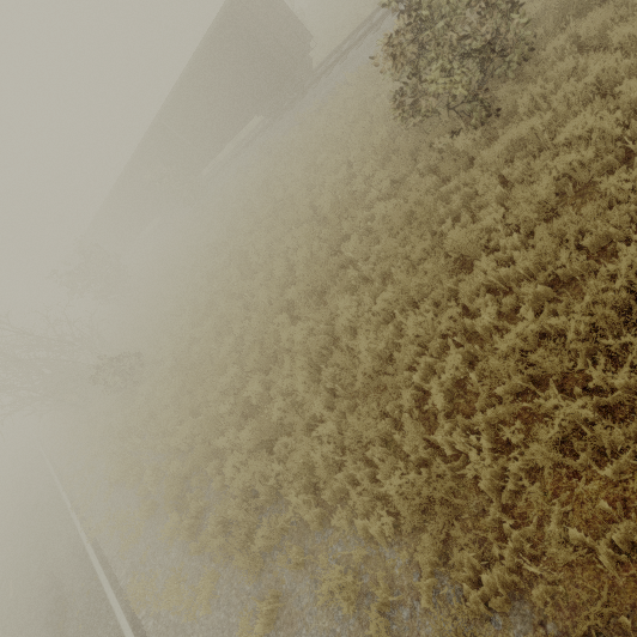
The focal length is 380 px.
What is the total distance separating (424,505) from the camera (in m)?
4.83

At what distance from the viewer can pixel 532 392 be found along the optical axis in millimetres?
4858

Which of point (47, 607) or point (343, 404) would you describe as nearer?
point (343, 404)

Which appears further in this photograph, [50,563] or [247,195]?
[247,195]

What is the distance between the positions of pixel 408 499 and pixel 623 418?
2723 mm

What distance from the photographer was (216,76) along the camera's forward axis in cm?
1995

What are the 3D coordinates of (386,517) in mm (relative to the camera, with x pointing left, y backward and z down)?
(-925, -5103, 2691)

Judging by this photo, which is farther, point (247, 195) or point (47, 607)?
point (247, 195)

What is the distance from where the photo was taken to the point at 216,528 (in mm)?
7896

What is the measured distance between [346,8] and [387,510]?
3043 cm

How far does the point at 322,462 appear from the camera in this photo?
20.8ft

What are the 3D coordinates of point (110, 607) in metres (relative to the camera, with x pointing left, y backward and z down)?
(5.08, -9.65, 7.11)

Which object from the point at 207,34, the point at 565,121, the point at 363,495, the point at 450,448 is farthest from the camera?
the point at 207,34

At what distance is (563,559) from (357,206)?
865cm

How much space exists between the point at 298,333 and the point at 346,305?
1414mm

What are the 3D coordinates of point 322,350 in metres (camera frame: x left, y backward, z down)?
(-0.11, -8.14, 0.67)

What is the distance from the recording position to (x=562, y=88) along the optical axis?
633 cm

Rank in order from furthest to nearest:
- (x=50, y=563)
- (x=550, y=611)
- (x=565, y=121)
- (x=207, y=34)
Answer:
(x=207, y=34) → (x=50, y=563) → (x=565, y=121) → (x=550, y=611)

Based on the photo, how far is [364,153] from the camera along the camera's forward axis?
10.8 m

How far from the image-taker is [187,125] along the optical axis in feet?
77.4

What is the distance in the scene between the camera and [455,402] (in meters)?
5.63

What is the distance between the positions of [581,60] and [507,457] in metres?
6.96
